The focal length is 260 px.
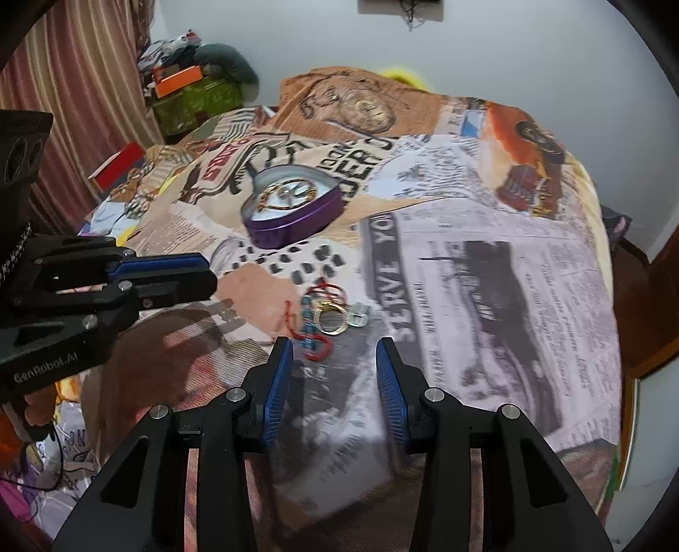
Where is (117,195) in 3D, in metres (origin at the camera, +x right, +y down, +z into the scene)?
(-0.746, -0.297, 0.653)

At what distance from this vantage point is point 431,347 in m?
0.145

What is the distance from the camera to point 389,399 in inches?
3.57

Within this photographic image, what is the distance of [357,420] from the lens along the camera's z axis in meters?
0.114

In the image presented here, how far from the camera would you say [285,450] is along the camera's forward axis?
99mm

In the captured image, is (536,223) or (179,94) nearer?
(536,223)

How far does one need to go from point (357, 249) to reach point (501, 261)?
0.431 feet

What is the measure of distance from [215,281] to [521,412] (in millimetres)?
146

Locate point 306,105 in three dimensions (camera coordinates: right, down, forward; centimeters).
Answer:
(-5.5, -39.2, 49.3)

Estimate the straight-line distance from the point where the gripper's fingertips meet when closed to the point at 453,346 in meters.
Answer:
0.075

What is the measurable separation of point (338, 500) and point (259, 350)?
9.3cm

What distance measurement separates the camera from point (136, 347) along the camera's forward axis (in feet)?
0.453

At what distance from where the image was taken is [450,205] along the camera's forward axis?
21.9 cm

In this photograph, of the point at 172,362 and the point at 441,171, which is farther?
the point at 441,171

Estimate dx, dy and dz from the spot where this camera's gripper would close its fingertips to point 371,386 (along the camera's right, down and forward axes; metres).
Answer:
(0.021, 0.020, 0.002)

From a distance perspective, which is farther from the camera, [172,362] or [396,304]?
[396,304]

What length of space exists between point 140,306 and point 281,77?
171.3cm

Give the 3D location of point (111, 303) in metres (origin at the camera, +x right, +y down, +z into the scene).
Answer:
(-0.090, 0.009, 0.079)

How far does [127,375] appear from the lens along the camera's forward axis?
0.403 feet

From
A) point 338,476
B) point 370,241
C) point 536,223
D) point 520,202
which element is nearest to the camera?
point 338,476

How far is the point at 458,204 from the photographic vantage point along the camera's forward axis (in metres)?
0.219

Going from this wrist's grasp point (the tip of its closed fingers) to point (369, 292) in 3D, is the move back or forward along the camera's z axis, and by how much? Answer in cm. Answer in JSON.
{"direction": "forward", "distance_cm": 4.5}

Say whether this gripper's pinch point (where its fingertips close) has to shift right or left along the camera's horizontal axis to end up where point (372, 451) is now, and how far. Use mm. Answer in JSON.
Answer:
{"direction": "right", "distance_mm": 18}

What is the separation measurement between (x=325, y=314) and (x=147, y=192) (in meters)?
0.817

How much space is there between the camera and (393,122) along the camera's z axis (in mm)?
502

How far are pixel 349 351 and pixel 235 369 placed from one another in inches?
2.57

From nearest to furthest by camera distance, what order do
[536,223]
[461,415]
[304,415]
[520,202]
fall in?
[461,415]
[304,415]
[536,223]
[520,202]
